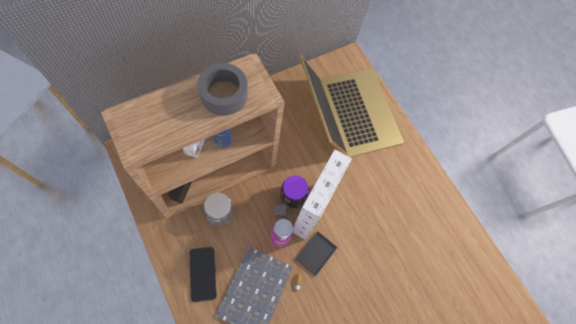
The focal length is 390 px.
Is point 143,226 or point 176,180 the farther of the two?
point 143,226

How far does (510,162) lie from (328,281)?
1669mm

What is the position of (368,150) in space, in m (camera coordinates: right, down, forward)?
(0.284, -0.040, 1.382)

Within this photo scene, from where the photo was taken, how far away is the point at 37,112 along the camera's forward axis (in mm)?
2195

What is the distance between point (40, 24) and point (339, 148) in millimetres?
849

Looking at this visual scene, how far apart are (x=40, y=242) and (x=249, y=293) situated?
1.348m

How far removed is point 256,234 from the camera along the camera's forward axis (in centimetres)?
125.2

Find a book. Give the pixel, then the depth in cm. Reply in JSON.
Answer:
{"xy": [254, 289], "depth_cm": 118.0}

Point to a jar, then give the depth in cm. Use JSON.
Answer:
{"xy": [218, 209], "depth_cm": 117.0}

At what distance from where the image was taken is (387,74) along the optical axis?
248.6cm

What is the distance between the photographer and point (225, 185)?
1.287 m

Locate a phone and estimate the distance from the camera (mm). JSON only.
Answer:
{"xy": [202, 274], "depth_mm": 1186}

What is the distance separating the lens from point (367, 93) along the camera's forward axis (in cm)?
146.9

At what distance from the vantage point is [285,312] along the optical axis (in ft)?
3.854

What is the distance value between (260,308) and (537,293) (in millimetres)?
1665

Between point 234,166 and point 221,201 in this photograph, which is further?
point 234,166

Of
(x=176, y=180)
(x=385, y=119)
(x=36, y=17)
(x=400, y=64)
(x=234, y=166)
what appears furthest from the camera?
(x=400, y=64)

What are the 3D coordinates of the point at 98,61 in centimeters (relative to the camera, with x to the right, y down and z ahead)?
(-49.3, -26.2, 102.2)

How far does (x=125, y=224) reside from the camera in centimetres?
200.8

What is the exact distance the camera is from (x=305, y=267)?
122.4cm
